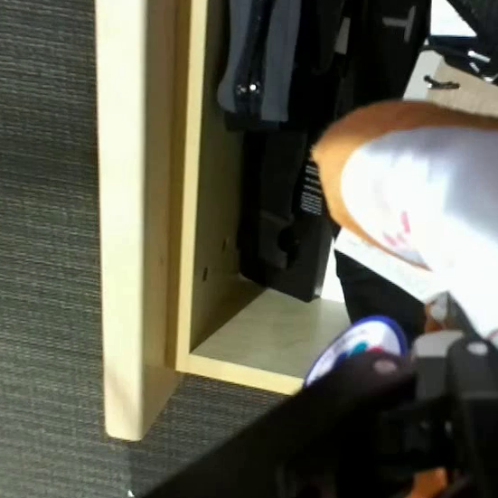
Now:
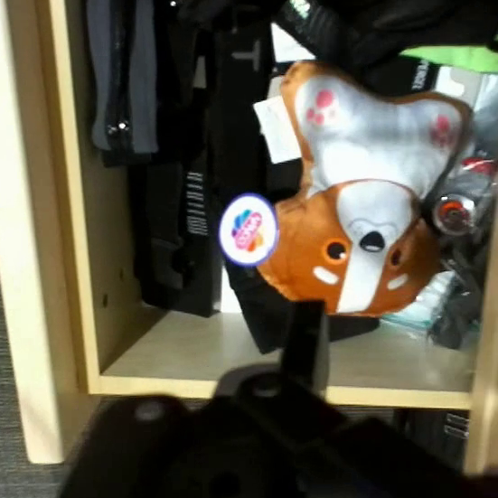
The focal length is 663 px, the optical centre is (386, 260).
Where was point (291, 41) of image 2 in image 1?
[452, 12]
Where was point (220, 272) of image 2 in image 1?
[328, 258]
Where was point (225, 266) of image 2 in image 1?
[334, 252]
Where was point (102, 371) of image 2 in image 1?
[192, 347]
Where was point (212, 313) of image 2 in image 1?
[313, 298]
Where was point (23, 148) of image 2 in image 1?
[144, 103]
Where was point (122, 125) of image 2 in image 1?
[253, 86]
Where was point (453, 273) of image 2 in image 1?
out of view
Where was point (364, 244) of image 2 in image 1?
out of view
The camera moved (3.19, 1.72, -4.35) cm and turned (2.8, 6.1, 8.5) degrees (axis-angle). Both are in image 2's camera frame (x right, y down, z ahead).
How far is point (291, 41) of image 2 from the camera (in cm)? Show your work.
Same point in image 1: (452, 12)
Lens distortion: small
With the camera's turn undone = (452, 12) rotated by (-2.8, -6.1, -8.5) degrees = (347, 47)
Parallax in x = 347 - 291 = 56 px
Pixels from centre = 347 - 386 = -39 px
Depth = (focal length × move right - pixels from centre × move ahead) / parallax = (663 × 3.19 - (-39) × (-4.35)) / 56 = (2114.97 - 169.65) / 56 = 1945.32 / 56 = 34.7 cm
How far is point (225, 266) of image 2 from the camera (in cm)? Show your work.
Same point in image 1: (334, 252)
Lens distortion: small
With the camera's turn undone = (334, 252) rotated by (-2.8, -6.1, -8.5) degrees = (264, 298)
Parallax in x = 264 - 225 = 39 px
Pixels from centre = 264 - 386 = -122 px
Depth = (focal length × move right - pixels from centre × move ahead) / parallax = (663 × 3.19 - (-122) × (-4.35)) / 39 = (2114.97 - 530.7) / 39 = 1584.27 / 39 = 40.6 cm
